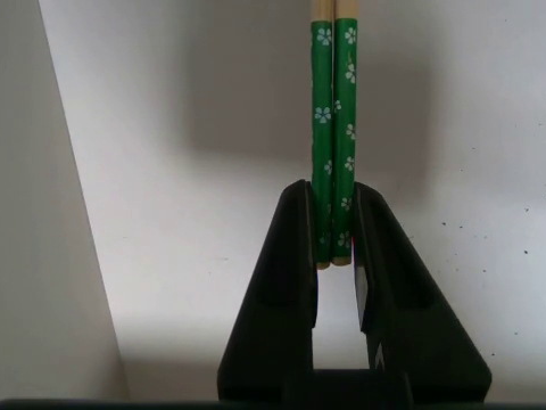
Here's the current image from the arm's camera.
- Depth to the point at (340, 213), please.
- Roughly 11.3 cm from the viewpoint.
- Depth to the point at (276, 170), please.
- Roughly 14.5 cm from the viewpoint.
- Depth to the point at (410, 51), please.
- Roughly 12.1 cm from the viewpoint.
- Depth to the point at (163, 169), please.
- Roughly 15.4 cm from the viewpoint.
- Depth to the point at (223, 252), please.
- Roughly 16.3 cm from the viewpoint.
